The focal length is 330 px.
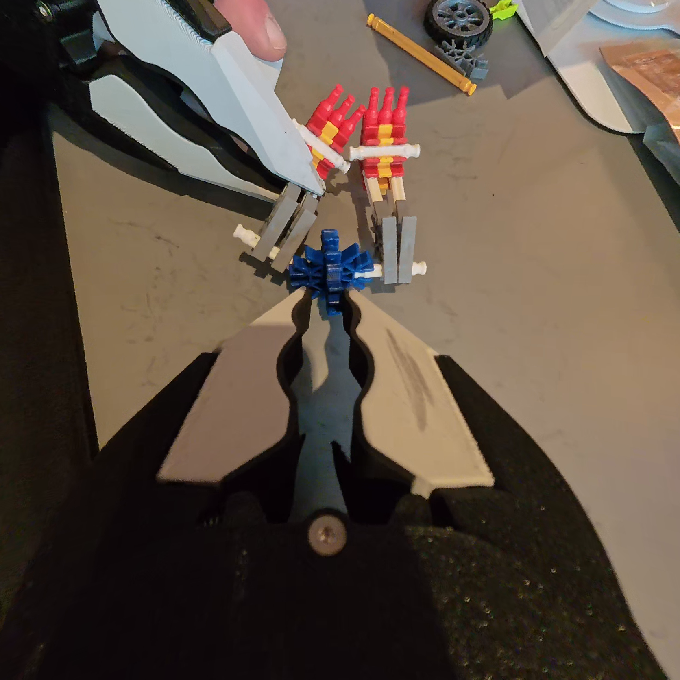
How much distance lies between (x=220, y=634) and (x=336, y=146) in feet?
0.57

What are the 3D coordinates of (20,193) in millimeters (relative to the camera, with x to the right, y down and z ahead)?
(-150, -69, 146)

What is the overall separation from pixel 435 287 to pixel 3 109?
236 millimetres

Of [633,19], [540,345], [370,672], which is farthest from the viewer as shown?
[633,19]

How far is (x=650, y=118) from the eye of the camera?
0.20 metres

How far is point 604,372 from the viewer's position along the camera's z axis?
0.17m

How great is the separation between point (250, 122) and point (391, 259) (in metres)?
0.08

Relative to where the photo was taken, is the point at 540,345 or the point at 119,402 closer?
the point at 119,402

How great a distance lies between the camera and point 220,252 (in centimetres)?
16.6

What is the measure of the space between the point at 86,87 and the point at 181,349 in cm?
11.6

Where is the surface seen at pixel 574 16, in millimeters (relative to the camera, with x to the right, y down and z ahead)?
(116, -161, 159)

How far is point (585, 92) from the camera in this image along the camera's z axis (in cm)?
20.5

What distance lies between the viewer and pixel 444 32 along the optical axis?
0.20 meters

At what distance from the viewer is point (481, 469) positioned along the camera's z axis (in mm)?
68

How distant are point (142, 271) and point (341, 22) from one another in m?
0.21

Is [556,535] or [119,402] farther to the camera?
[119,402]

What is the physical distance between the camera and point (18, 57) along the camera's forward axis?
0.12 m

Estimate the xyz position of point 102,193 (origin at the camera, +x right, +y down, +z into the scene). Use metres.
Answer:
(-0.128, -0.079, 0.168)

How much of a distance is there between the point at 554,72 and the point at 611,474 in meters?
0.24

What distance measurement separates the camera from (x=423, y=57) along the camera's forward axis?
202 millimetres

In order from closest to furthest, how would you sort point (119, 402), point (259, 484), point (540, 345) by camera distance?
point (259, 484), point (119, 402), point (540, 345)

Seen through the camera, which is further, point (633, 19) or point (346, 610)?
point (633, 19)

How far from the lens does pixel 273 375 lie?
0.09 meters
